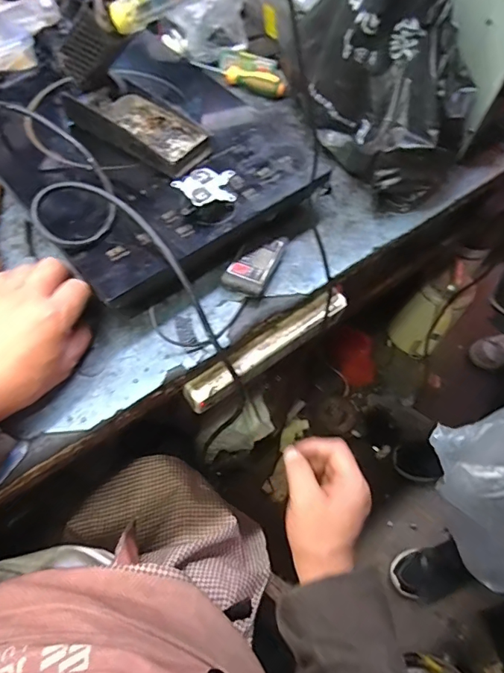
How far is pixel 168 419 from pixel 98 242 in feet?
2.09

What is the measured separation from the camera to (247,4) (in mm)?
725

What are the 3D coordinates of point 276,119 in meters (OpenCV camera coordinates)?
(0.037, -0.318, 0.663)

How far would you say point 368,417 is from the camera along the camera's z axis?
4.182 ft

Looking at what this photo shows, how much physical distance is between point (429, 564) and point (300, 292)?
0.87m

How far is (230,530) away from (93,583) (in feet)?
0.76

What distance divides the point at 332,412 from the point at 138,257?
2.929 feet

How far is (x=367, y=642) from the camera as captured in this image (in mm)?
359

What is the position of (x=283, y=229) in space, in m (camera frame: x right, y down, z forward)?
(0.038, -0.128, 0.540)

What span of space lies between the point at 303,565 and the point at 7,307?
0.34 metres

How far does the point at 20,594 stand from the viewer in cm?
36.5

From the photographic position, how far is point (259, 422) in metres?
0.96

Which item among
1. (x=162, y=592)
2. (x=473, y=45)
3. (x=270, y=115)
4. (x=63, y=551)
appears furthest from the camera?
(x=270, y=115)

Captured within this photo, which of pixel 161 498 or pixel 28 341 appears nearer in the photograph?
pixel 28 341

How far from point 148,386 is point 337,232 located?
0.29 m

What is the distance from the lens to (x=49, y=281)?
15.39 inches

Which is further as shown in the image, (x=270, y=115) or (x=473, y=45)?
(x=270, y=115)

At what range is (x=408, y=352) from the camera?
135.3 cm

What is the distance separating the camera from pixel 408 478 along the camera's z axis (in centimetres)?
118.2

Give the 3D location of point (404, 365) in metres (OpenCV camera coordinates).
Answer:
(0.459, 0.089, 1.356)

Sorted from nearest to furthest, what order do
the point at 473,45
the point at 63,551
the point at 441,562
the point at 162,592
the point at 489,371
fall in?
the point at 162,592 < the point at 63,551 < the point at 473,45 < the point at 441,562 < the point at 489,371

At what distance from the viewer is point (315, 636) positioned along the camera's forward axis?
37.4cm

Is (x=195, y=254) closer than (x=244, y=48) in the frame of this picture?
Yes
